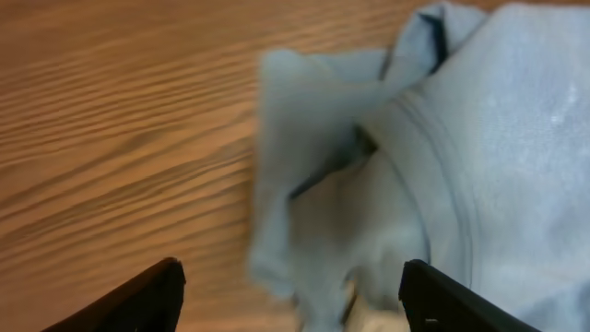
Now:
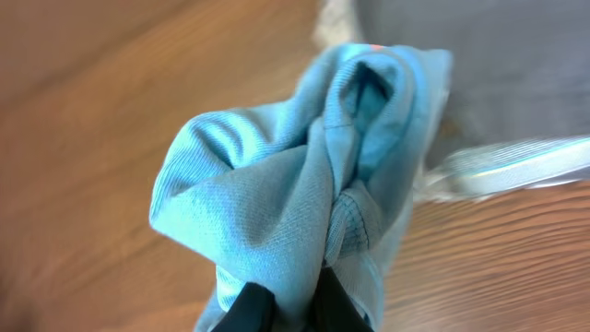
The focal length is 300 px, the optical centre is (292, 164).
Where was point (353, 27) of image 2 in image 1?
out of view
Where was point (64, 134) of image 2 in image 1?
out of view
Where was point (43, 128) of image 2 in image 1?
out of view
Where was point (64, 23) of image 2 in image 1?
out of view
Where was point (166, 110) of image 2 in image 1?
out of view
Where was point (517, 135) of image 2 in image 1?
out of view
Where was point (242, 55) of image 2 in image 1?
out of view
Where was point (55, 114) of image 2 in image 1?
out of view
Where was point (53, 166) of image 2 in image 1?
out of view
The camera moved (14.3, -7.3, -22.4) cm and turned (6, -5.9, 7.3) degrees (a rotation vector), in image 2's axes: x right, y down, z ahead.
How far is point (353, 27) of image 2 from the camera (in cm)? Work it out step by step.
In image 1: out of view, so can't triangulate
Estimated depth: about 30.1 cm
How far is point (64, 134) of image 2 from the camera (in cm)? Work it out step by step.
In image 1: out of view, so can't triangulate
Estimated depth: about 43.0 cm
